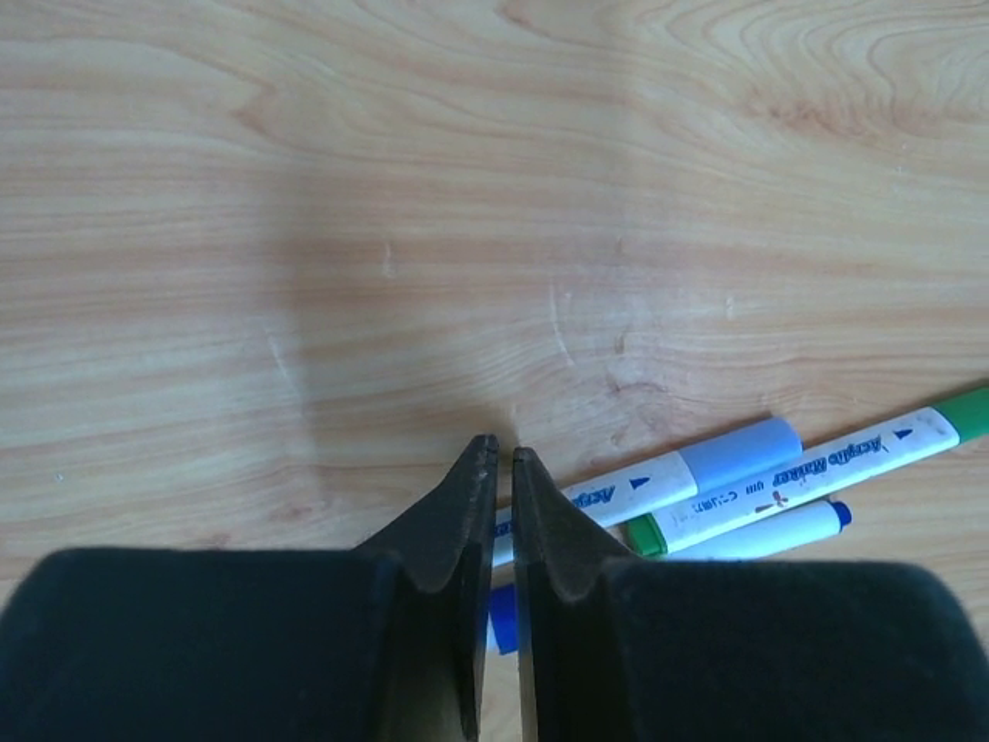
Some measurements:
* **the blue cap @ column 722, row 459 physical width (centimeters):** 1.2
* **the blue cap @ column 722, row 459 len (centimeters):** 3.0
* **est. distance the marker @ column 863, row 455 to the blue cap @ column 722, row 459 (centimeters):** 4.1
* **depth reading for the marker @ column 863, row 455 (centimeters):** 16.2
